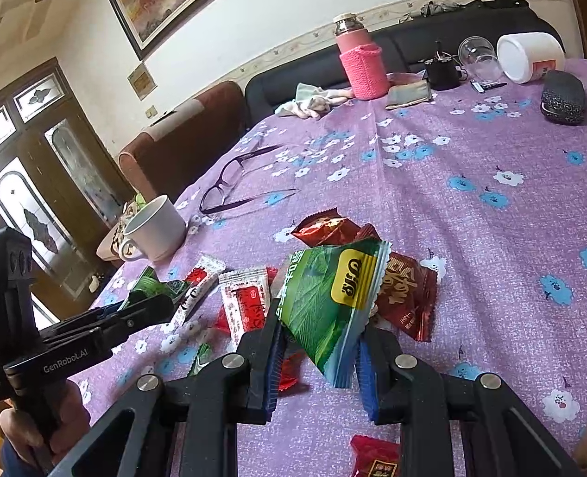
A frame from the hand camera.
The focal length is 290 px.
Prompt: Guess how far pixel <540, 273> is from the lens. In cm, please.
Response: About 12.5 cm.

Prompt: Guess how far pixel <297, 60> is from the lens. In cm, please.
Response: About 144.3 cm.

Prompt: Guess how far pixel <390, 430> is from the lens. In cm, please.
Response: About 11.3 cm.

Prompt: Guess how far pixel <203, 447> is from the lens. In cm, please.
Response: About 4.8 cm.

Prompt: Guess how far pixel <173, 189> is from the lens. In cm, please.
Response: About 140.0 cm.

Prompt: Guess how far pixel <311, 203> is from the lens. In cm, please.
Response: About 30.7 cm.

